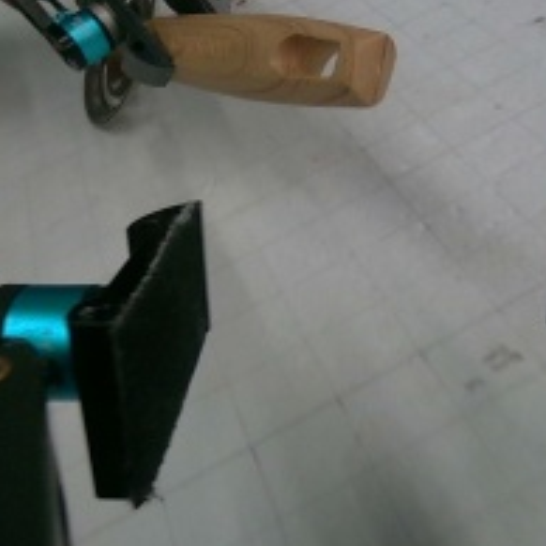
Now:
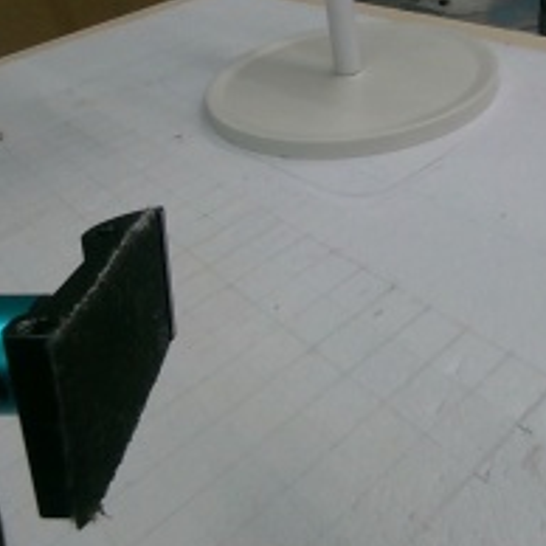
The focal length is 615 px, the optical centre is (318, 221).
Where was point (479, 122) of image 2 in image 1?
out of view
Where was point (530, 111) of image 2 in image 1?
out of view
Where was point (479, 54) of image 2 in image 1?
out of view
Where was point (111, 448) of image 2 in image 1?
on the gripper
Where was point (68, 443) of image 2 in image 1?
on the gripper
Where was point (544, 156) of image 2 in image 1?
out of view
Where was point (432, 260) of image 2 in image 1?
out of view
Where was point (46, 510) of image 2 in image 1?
on the gripper
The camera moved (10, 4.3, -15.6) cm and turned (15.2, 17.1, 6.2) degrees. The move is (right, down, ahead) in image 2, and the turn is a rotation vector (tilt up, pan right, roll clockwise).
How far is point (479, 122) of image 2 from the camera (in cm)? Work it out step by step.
In image 1: out of view, so can't triangulate
Estimated depth ≈ 37.6 cm
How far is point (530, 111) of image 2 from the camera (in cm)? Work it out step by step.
In image 1: out of view, so can't triangulate
Estimated depth ≈ 37.9 cm
